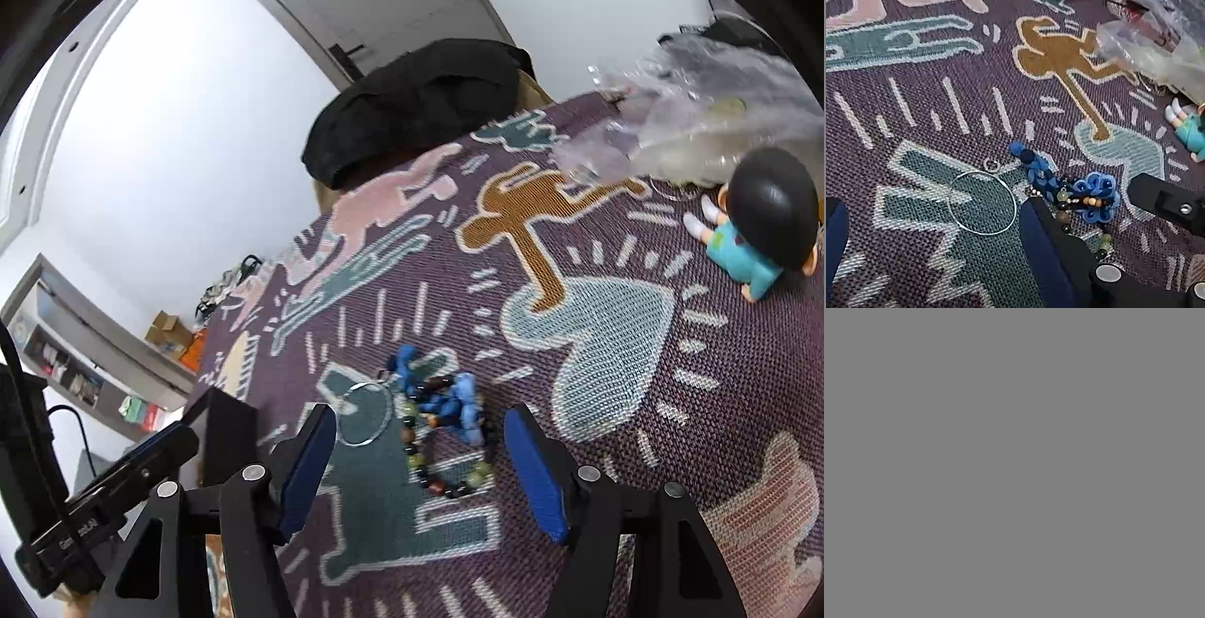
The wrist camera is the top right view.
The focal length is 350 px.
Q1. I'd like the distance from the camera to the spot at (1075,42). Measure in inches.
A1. 17 inches

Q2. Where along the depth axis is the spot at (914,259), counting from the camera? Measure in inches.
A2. 8 inches

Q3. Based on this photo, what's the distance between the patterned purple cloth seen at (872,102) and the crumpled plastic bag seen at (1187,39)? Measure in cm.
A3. 36 centimeters

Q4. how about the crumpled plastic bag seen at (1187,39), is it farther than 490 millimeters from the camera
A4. no

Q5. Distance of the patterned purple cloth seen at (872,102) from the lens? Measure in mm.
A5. 254 millimeters

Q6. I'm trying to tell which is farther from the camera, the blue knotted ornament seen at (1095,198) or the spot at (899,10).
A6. the spot at (899,10)

